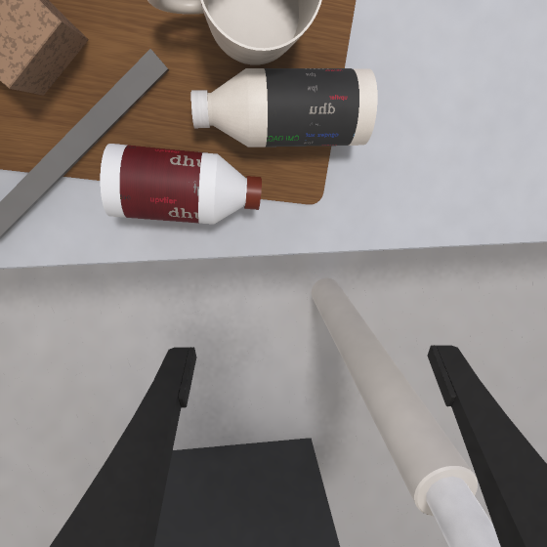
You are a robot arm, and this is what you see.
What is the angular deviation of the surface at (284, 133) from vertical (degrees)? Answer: Approximately 49 degrees
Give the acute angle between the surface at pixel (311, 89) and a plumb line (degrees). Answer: Approximately 65 degrees
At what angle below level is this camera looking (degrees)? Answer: Approximately 70 degrees
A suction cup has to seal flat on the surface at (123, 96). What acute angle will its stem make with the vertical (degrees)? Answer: Approximately 0 degrees
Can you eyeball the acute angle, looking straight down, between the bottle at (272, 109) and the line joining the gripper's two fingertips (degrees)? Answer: Approximately 0 degrees
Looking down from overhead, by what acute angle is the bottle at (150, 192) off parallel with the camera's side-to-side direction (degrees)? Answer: Approximately 6 degrees
